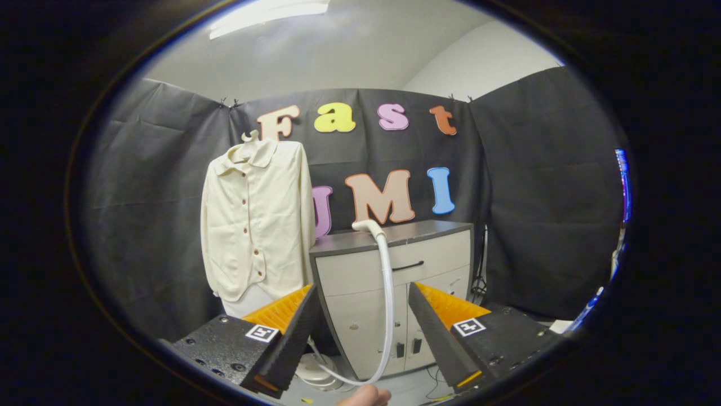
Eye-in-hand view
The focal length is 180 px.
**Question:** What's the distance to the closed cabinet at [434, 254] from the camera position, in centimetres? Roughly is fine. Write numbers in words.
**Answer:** fifty-four centimetres

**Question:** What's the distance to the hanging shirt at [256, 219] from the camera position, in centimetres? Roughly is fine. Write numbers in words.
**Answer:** fifty centimetres

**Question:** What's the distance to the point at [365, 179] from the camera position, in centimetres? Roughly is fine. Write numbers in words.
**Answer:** ninety-three centimetres

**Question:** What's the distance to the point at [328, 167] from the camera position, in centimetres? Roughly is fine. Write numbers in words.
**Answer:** ninety-one centimetres

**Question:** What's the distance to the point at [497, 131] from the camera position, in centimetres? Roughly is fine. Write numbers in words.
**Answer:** ninety-two centimetres

